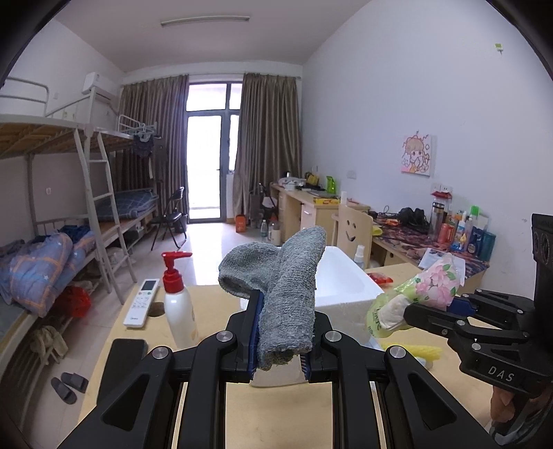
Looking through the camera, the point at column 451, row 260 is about twelve centimetres away.
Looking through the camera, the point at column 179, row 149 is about three hundred five centimetres away.
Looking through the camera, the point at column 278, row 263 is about twelve centimetres away.
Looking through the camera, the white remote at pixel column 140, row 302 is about thirty-nine centimetres away.
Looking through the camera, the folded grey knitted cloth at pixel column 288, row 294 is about eight centimetres away.
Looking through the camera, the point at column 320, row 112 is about two hundred sixty-two centimetres away.
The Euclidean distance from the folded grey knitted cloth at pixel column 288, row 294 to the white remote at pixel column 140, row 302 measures forty-six centimetres.
